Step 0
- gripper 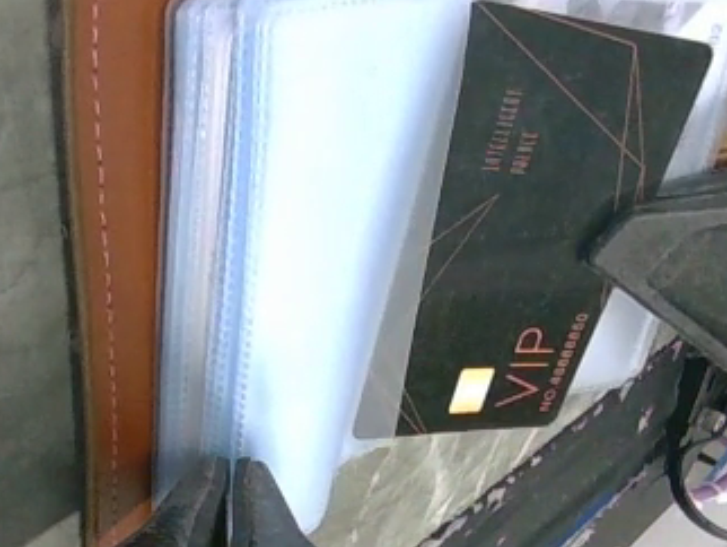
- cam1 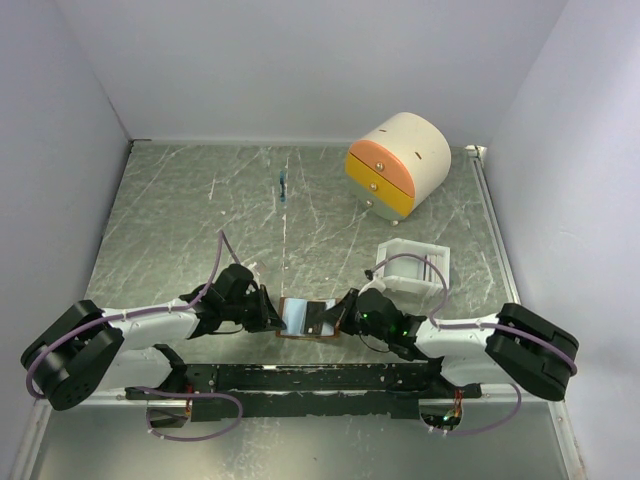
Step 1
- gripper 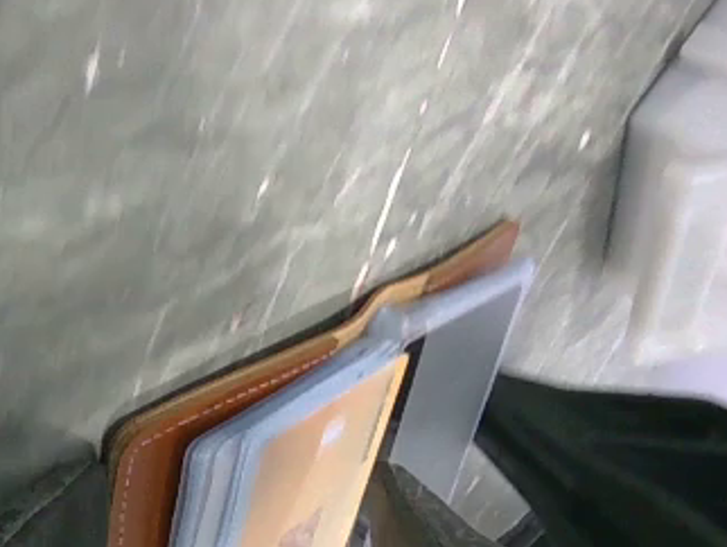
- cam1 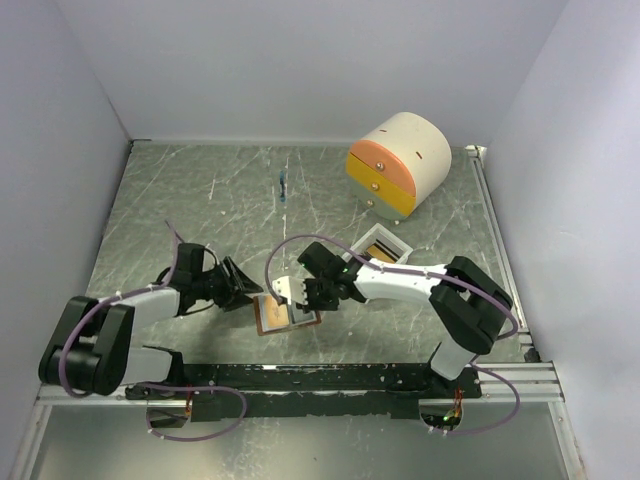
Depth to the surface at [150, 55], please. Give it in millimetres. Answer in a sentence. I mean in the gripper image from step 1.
The surface at [150, 55] is at a depth of 117 mm.
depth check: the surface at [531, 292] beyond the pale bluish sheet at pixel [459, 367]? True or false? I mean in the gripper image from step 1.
true
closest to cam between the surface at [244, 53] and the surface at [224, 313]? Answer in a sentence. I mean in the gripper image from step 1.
Between the surface at [244, 53] and the surface at [224, 313], the lens is nearest to the surface at [244, 53].
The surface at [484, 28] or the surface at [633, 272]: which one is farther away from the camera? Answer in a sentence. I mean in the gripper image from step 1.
Between the surface at [484, 28] and the surface at [633, 272], the one lying at greater depth is the surface at [633, 272].
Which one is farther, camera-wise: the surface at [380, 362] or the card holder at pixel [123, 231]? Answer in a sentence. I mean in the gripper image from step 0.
Of the two, the surface at [380, 362] and the card holder at pixel [123, 231], the farther is the surface at [380, 362].
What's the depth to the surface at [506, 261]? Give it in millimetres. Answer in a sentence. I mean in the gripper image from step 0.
From where the picture was taken, the surface at [506, 261] is about 177 mm away.
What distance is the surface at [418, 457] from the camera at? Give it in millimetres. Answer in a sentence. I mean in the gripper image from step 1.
Seen from the camera, the surface at [418, 457] lies at a depth of 252 mm.
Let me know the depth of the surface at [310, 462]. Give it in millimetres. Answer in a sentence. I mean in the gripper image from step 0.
The distance between the lens and the surface at [310, 462] is 161 mm.
